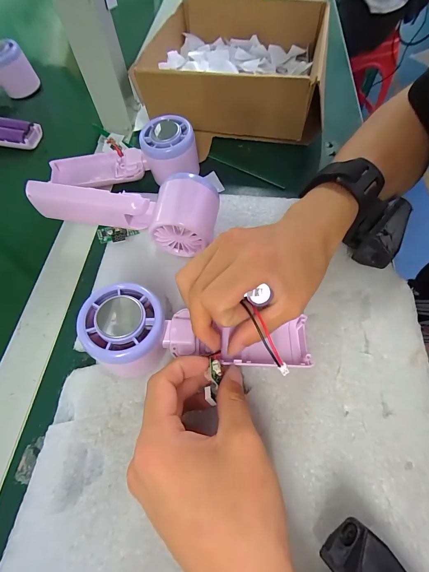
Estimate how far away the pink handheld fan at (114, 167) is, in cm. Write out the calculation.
Edge pixels: (50, 179), (195, 139)
Physical size ~ 17.0 cm
Size in the image = sqrt((195 - 50)**2 + (179 - 139)**2) = 150 px
Focal length ~ 290 px
Depth = focal length * physical size / size in the image = 290 * 17.0 / 150 = 32.9 cm
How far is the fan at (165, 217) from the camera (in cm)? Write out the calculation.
Edge pixels: (28, 180), (214, 234)
Physical size ~ 18.0 cm
Size in the image = sqrt((214 - 28)**2 + (234 - 180)**2) = 194 px
Depth = focal length * physical size / size in the image = 290 * 18.0 / 194 = 26.9 cm
